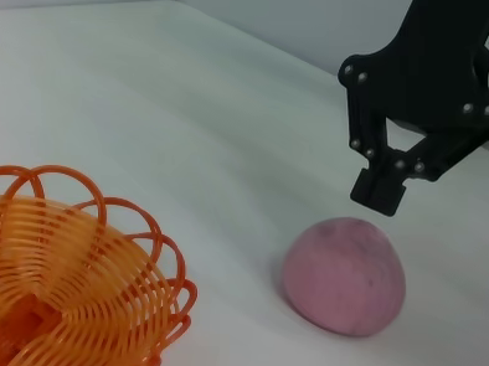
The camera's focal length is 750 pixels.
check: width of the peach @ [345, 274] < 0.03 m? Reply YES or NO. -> NO
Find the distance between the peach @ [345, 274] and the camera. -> About 15.0 in
